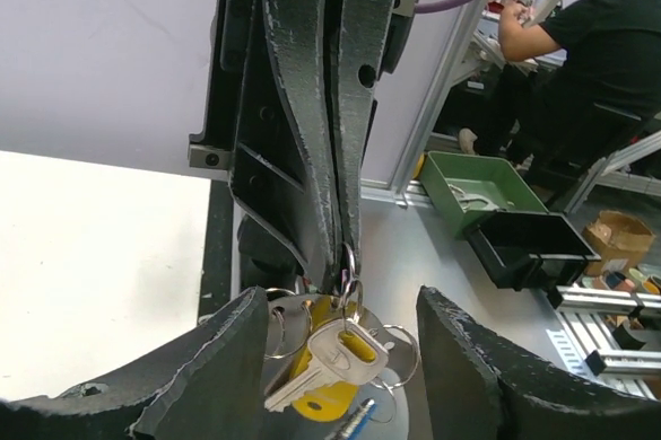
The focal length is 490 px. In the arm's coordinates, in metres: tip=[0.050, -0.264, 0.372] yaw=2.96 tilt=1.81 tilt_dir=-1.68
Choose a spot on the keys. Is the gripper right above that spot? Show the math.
Keys: pixel (328, 367)
Where the gripper would land: (330, 337)
Offset right in the picture ≈ 0.003 m
Offset up in the picture ≈ -0.002 m
Picture right, in the arm's axes = (cos(yaw), sin(yaw)) = (cos(2.96), sin(2.96)) = (-0.984, 0.181)
Picture up, in the arm's axes = (-sin(yaw), cos(yaw)) = (-0.181, -0.984)
Move = offset right · picture right + offset up · picture up = 0.003 · (-0.984, 0.181) + (-0.002) · (-0.181, -0.984) = (-0.003, 0.003) m
Goal = tip + move = (0.050, -0.264) + (-0.003, 0.003) = (0.047, -0.261) m
Length of the move = √((-0.003)² + 0.003²) = 0.004 m
Lined up (within 0.02 m)? 0.004 < 0.02, so yes
